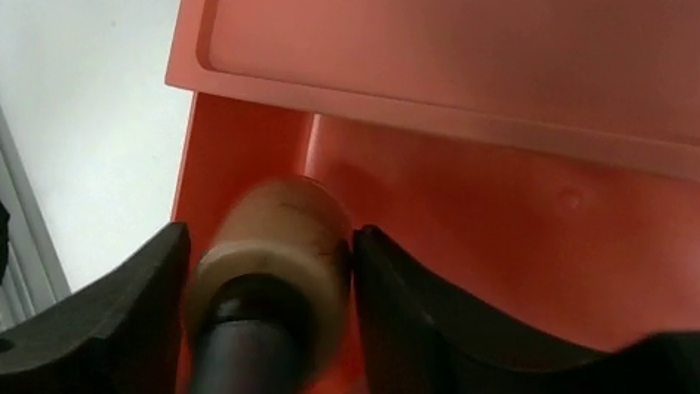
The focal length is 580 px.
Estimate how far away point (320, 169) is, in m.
0.201
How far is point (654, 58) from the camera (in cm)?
9.3
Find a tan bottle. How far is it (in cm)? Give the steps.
Pixel: (264, 279)
Opposite edges: (186, 328), (335, 348)
Size in pixels = sqrt((335 - 186)^2 + (348 - 328)^2) = 150 px
Physical size: about 3.1 cm
Distance = focal length * physical size / size in pixels = 580 * 3.1 / 150 = 12.0 cm
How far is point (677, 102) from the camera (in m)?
0.091
